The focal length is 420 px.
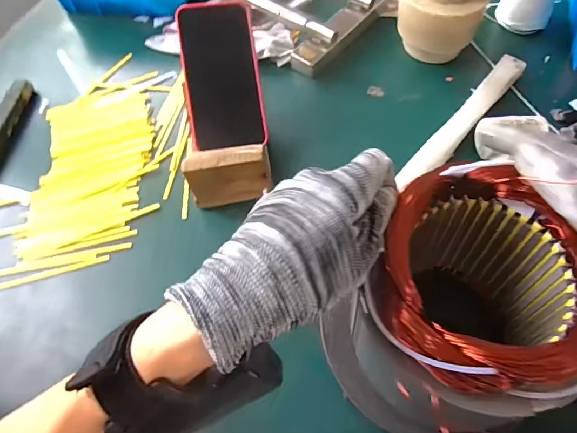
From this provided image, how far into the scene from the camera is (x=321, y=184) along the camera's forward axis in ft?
0.696

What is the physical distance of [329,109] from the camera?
20.69 inches

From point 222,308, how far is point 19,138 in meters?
0.497

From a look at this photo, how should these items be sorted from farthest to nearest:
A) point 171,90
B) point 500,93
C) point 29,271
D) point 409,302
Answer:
point 171,90 → point 500,93 → point 29,271 → point 409,302

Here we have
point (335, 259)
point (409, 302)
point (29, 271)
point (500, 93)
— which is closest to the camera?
point (335, 259)

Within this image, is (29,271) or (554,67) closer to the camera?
(29,271)

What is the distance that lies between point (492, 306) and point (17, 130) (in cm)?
58.6

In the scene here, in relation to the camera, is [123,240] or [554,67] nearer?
[123,240]

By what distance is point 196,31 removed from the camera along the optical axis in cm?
47.2

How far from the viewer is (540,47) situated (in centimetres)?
56.2

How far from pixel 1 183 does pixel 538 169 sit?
55.5 centimetres

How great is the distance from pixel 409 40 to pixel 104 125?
0.413 metres

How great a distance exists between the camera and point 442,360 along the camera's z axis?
0.211 metres

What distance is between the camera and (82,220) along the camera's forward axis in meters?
0.470

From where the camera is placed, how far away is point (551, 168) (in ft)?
0.713

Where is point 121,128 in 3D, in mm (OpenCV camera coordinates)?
(-202, -109, 539)

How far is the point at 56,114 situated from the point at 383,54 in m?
0.438

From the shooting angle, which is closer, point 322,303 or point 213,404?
point 322,303

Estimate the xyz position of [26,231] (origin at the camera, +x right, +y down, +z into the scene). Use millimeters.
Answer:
(-265, 14, 466)

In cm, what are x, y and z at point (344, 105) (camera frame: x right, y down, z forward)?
(7.3, -14.3, 53.2)

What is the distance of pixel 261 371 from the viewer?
0.242m

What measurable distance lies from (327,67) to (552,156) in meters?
0.407

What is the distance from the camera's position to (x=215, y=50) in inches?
18.82
